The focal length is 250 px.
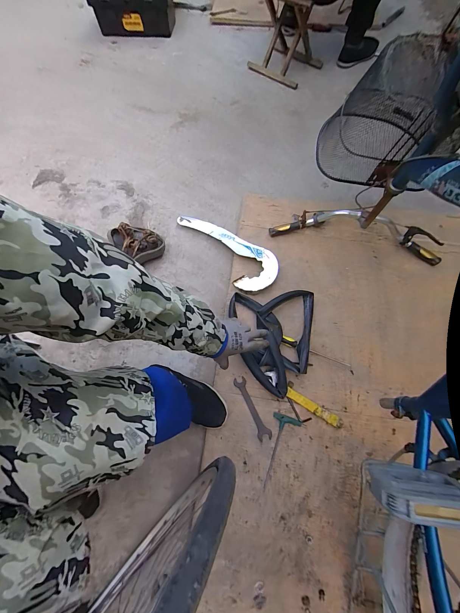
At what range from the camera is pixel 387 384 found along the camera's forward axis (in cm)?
72.2

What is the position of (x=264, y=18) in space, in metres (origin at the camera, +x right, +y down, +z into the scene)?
(0.199, -1.655, 1.447)

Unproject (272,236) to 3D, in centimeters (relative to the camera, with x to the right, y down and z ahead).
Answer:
(15.4, -25.2, 91.1)

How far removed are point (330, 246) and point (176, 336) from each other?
0.70 meters

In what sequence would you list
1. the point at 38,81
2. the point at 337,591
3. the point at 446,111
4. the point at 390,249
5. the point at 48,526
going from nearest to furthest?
the point at 48,526
the point at 446,111
the point at 337,591
the point at 390,249
the point at 38,81

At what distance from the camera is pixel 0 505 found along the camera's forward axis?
0.30 metres

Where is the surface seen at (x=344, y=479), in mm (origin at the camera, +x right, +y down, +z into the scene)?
(290, 440, 641)

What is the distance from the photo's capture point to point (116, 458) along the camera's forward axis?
31.3cm

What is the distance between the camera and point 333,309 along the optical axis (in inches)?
32.35

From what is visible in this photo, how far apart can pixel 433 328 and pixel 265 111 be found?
3.837 ft

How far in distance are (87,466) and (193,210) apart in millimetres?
904

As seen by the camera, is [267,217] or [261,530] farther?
[267,217]

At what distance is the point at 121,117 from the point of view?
1184 millimetres

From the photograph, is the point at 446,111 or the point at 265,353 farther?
the point at 265,353

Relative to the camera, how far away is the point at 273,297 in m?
0.81

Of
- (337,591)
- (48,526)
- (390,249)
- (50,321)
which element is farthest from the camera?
(390,249)

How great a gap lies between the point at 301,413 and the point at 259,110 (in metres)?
1.33

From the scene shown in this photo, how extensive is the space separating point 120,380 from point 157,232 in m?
0.69

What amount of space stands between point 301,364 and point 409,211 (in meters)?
0.75

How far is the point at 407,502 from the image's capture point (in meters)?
0.25

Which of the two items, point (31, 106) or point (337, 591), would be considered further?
point (31, 106)

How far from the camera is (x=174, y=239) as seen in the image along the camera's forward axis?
94.2 centimetres

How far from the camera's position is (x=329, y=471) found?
2.120 feet
